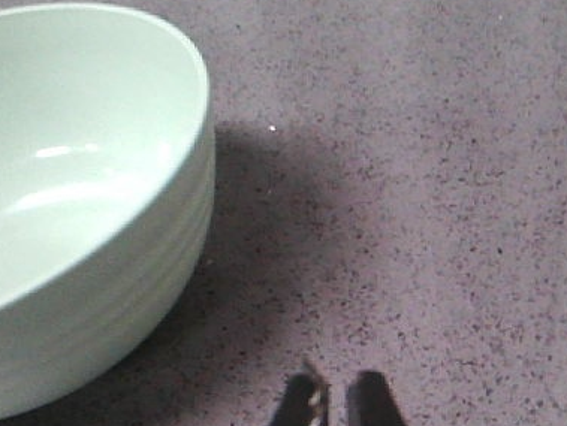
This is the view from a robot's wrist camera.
the spot at pixel (x=296, y=383)-to-spot at pixel (x=486, y=404) depth gap (meters): 0.15
depth of the spot at pixel (x=483, y=202) (meters): 0.34
range the spot at pixel (x=483, y=202) to the spot at pixel (x=415, y=60) (meters): 0.13
closest between the spot at pixel (x=415, y=60) and the spot at pixel (x=298, y=250): spot at pixel (x=298, y=250)
distance from camera to the spot at pixel (x=234, y=135) (meters): 0.41
